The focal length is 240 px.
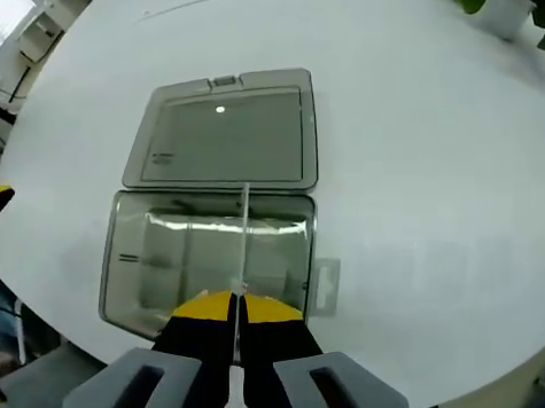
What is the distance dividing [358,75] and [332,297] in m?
0.212

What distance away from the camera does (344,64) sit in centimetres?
22.2

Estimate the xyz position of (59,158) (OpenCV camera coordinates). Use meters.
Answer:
(-0.330, -0.066, 0.266)

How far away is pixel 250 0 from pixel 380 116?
277 millimetres

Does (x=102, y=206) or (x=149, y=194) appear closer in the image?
(x=149, y=194)

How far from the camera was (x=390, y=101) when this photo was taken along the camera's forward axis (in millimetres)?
204

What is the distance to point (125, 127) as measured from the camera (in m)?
0.250

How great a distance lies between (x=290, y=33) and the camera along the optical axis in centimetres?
24.5

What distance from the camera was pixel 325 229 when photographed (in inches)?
7.39

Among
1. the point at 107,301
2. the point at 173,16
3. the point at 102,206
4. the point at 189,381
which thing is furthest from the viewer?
the point at 173,16

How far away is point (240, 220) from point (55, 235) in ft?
0.881

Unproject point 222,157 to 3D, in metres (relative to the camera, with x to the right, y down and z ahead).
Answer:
(-0.040, -0.037, 0.189)

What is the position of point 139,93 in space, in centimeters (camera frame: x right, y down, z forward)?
(-17.2, -14.6, 26.1)

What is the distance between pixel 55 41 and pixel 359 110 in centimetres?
505.7

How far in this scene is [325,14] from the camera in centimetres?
24.7

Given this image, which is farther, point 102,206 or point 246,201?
point 102,206

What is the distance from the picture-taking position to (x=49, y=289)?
21.3 centimetres

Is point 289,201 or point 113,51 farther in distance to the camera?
point 113,51

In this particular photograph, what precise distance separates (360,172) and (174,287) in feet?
0.612

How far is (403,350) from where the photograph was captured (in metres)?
0.153

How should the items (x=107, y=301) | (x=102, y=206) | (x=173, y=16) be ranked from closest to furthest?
(x=107, y=301)
(x=102, y=206)
(x=173, y=16)

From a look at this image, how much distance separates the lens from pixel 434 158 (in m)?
0.185

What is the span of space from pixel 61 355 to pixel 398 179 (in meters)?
0.415
